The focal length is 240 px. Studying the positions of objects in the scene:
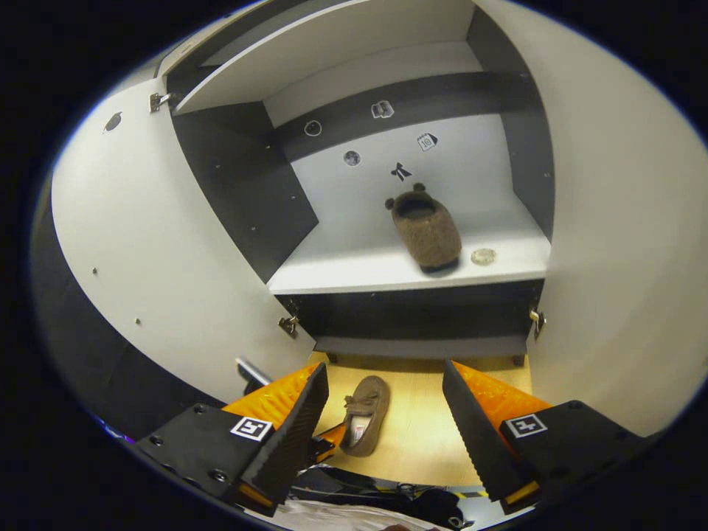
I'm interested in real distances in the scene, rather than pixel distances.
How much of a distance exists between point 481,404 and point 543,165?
306 millimetres

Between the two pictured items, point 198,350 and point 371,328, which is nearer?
point 198,350

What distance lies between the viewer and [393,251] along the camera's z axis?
1.231 ft

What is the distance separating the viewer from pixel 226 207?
0.369m

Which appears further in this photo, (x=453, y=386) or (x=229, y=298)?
(x=229, y=298)

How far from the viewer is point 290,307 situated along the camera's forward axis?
465 millimetres

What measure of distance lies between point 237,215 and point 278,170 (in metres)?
0.184

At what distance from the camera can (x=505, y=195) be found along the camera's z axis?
0.409m

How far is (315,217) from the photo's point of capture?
619 mm

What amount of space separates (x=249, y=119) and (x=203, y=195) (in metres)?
0.259

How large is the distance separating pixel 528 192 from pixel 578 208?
0.713 ft

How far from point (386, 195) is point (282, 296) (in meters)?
0.342

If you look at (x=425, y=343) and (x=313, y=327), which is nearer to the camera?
(x=425, y=343)

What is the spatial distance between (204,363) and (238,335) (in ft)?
0.284

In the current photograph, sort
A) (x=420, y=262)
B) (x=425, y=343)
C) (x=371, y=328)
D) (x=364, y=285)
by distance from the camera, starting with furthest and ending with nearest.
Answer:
(x=371, y=328) → (x=425, y=343) → (x=364, y=285) → (x=420, y=262)

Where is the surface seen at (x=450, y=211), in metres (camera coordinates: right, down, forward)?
(0.192, -0.126, 0.431)

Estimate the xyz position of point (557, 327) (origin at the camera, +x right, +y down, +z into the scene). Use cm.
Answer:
(23.3, 8.3, 18.6)

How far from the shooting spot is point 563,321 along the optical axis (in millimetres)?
171

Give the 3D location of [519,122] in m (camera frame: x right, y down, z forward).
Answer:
(0.235, -0.250, 0.218)

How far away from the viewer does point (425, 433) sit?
34.2 centimetres

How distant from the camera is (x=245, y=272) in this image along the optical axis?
385 millimetres

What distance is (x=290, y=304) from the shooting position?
468 mm

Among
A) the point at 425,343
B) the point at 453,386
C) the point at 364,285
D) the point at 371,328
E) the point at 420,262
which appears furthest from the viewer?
the point at 371,328
